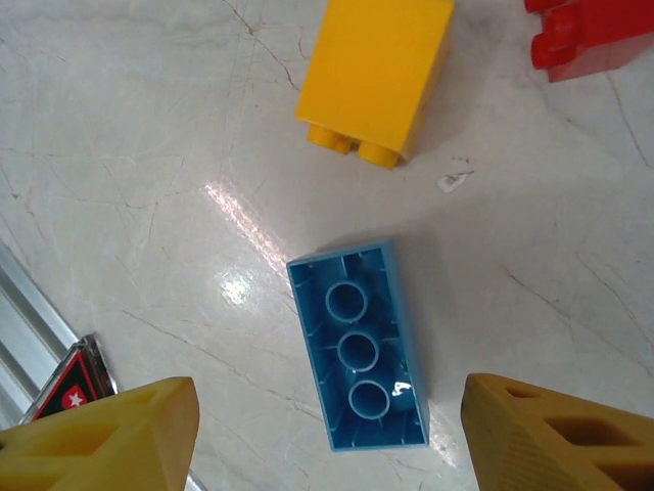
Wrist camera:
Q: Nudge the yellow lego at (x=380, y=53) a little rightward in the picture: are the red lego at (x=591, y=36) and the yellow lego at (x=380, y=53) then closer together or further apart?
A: closer together
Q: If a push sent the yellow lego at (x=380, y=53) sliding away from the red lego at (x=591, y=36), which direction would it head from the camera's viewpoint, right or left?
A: left
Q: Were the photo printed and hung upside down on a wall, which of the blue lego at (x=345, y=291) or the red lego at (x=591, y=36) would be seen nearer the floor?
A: the red lego
